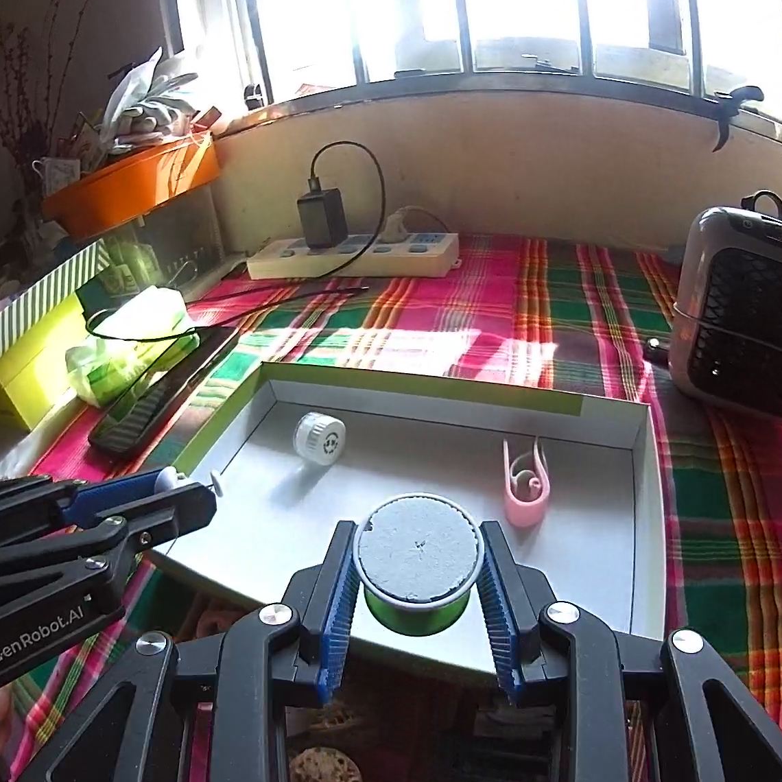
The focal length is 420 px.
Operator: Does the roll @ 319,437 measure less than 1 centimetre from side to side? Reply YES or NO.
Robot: NO
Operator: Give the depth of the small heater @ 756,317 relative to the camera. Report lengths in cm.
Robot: Around 17.9 centimetres
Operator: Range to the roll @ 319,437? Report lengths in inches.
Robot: Around 8.8 inches
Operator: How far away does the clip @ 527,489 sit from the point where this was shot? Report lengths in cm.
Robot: Around 19.9 centimetres
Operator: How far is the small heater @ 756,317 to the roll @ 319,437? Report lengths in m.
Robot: Around 0.263 metres
